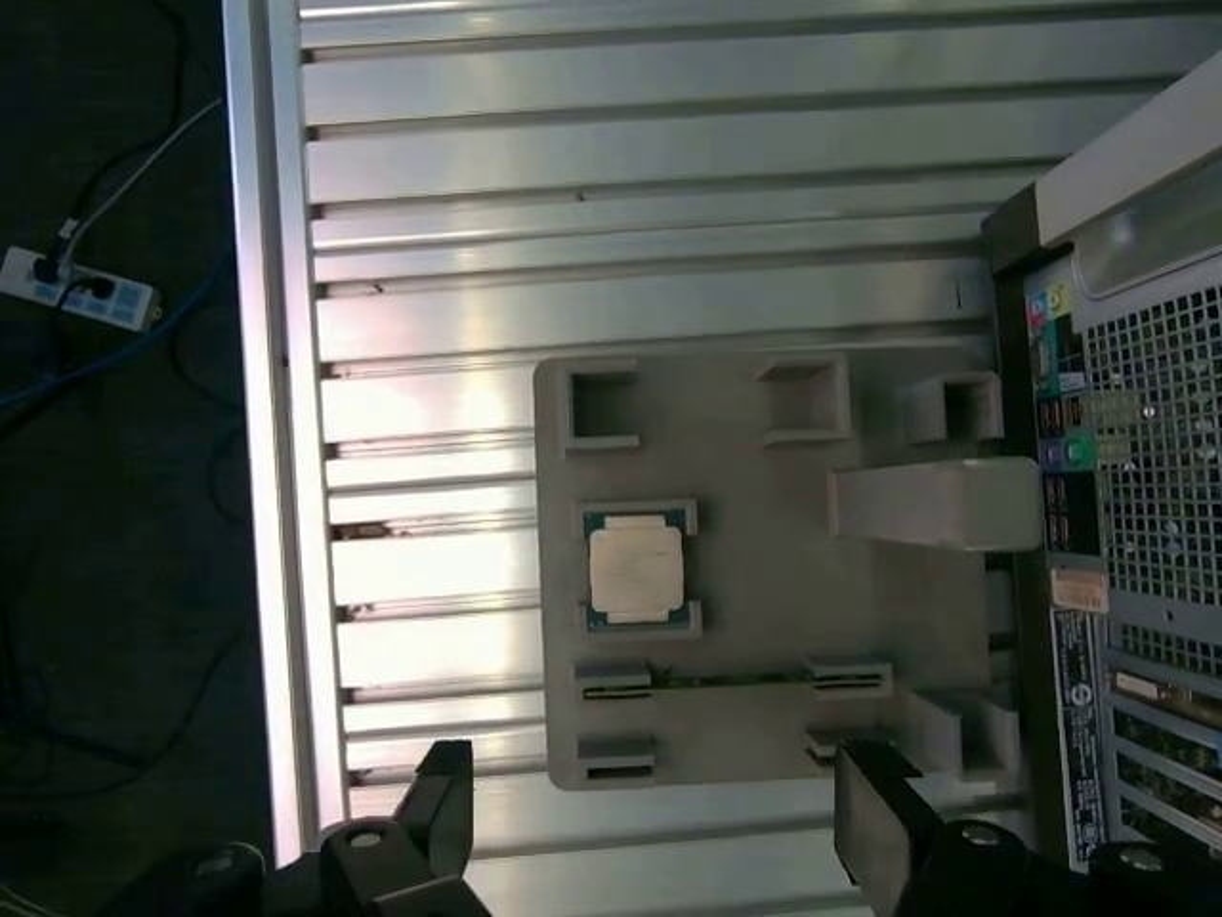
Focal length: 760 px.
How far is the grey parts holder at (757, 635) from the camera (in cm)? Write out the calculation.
Physical size ≈ 21.5 cm
Opposite edges: (540, 575), (981, 557)
Size in the image = √((981 - 540)² + (575 - 557)²) = 441 px
Depth = focal length × physical size / size in the image = 760 × 21.5 / 441 = 37.1 cm
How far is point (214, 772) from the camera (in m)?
1.160
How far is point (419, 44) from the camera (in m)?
0.377
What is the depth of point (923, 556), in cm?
36.9
